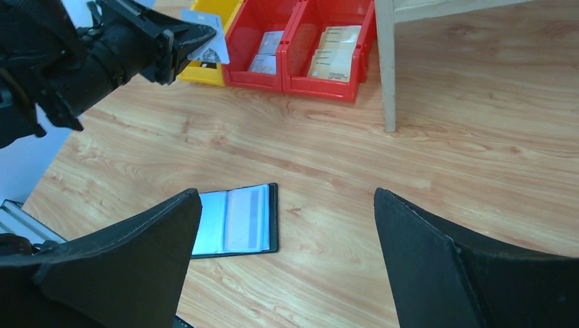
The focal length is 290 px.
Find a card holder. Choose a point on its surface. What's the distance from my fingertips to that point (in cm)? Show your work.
Where the fingertips would meet: at (274, 198), depth ~ 14.9 cm
Card holder: at (230, 235), depth ~ 43.4 cm
Forward = object depth - fingertip depth = 43.4 - 14.9 = 28.5 cm
Right of the fingertips ~ -7.7 cm
Down from the fingertips ~ 9.0 cm
Distance = sqrt(forward**2 + right**2 + down**2) = sqrt(28.5**2 + (-7.7)**2 + 9.0**2) = 30.9 cm
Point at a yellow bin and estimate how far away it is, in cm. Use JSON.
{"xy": [198, 74], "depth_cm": 55.0}
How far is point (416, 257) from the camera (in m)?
0.10
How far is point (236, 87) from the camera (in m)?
0.56
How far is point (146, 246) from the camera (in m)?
0.09
